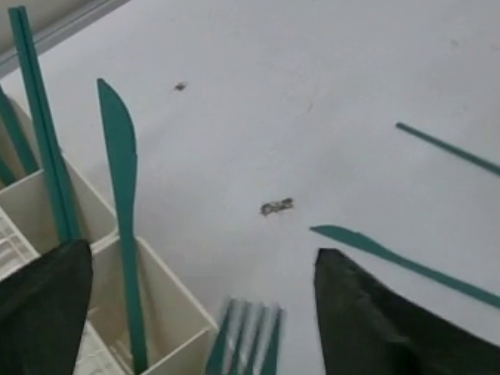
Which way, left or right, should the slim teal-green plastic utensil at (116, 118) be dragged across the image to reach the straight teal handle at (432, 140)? Right
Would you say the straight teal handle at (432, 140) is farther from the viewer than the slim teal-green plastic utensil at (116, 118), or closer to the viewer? Farther
